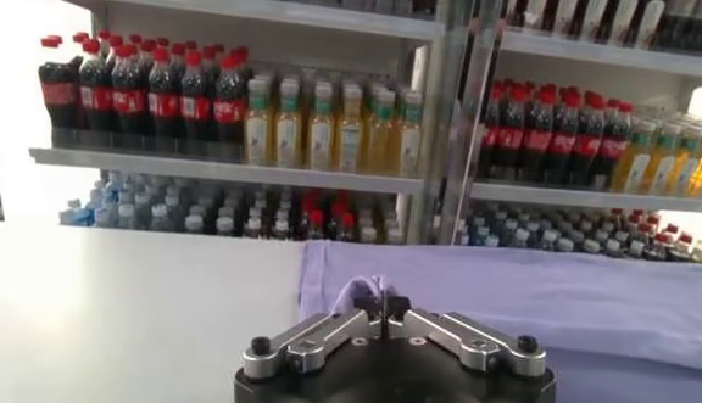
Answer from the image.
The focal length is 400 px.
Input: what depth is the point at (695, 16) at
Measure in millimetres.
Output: 970 mm
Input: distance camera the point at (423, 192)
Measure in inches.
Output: 39.1 in
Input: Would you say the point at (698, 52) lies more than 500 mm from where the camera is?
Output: Yes
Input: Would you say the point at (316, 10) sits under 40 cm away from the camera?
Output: No
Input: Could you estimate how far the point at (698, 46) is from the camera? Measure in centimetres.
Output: 100.3 cm
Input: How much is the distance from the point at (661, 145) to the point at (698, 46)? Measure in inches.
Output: 10.0 in
